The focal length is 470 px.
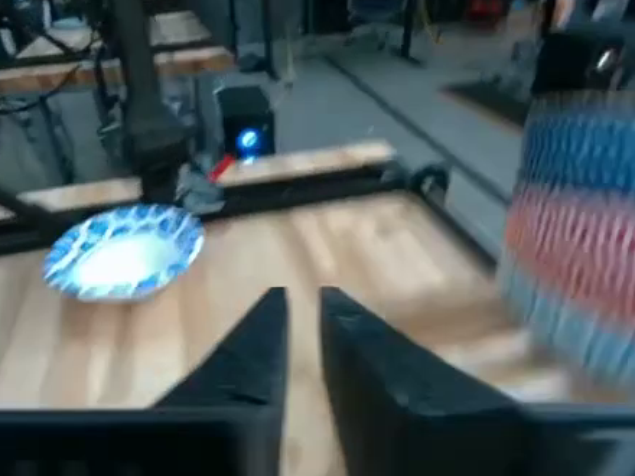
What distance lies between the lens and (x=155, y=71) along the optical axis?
550mm

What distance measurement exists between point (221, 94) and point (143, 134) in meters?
1.99

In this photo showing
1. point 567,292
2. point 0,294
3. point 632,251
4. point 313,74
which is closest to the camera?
point 632,251

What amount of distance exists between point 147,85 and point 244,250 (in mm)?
239

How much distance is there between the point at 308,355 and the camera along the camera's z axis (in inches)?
18.46

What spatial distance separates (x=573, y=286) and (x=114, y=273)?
50.8 cm

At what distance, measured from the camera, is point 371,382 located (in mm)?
73

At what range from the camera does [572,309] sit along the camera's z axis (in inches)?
8.03

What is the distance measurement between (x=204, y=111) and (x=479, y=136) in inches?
88.34

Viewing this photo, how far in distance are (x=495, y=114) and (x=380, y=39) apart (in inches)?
83.47

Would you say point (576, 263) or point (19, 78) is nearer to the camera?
point (576, 263)

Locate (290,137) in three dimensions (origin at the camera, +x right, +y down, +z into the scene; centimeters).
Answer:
(-20.0, -72.0, 337.8)

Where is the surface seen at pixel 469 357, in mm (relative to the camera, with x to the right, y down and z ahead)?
(79, 62, 256)

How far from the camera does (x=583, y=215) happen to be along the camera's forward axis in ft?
0.61

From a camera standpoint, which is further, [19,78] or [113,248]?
[19,78]

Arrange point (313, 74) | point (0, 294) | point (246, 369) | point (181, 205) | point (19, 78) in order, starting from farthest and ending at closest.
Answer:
point (313, 74) → point (19, 78) → point (181, 205) → point (0, 294) → point (246, 369)

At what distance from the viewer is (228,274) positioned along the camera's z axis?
0.57m

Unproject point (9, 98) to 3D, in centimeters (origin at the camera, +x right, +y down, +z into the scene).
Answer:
(-107.5, -48.8, 152.1)

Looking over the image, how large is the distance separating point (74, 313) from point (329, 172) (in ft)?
1.46

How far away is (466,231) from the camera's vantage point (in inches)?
25.30

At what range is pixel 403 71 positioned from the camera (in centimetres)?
472.7

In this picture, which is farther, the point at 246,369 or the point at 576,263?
the point at 576,263

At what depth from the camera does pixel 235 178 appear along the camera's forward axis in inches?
30.60
